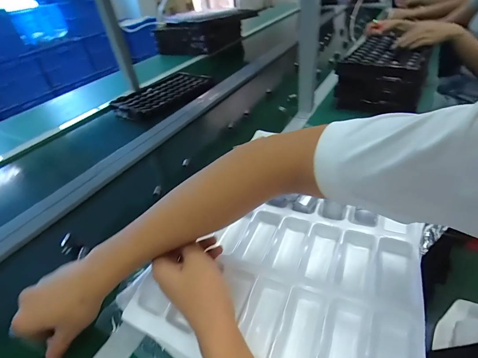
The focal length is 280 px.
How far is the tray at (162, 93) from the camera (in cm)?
109.1
